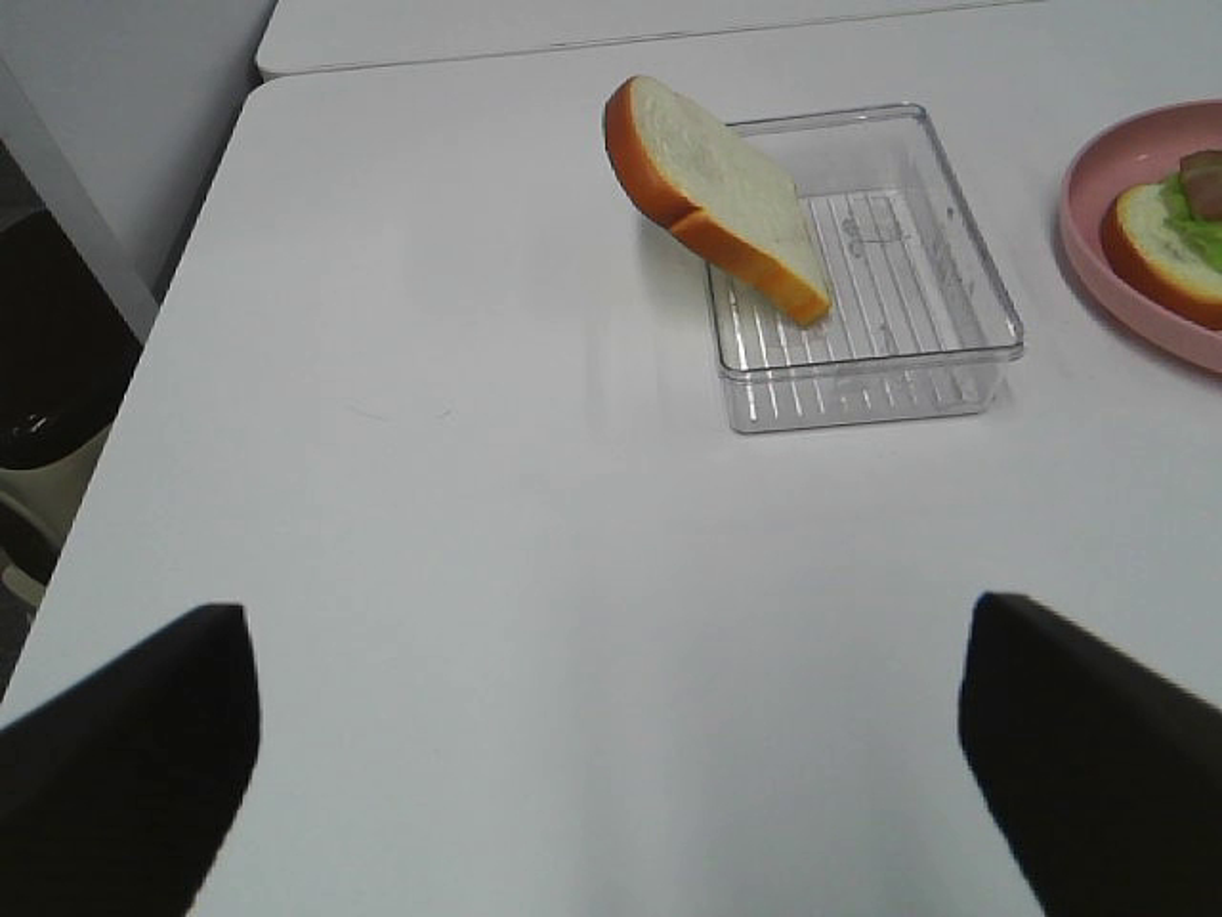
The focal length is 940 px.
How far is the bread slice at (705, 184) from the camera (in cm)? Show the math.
Actual size ≈ 13.9 cm
Opposite edges: (606, 110), (826, 275)
Apparent size = √((826 − 606)² + (275 − 110)²) = 275 px
Depth = focal length × actual size ÷ apparent size = 940 × 13.9 ÷ 275 = 47.5 cm
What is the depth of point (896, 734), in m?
0.349
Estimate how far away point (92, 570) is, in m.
0.429
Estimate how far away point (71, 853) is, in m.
0.081
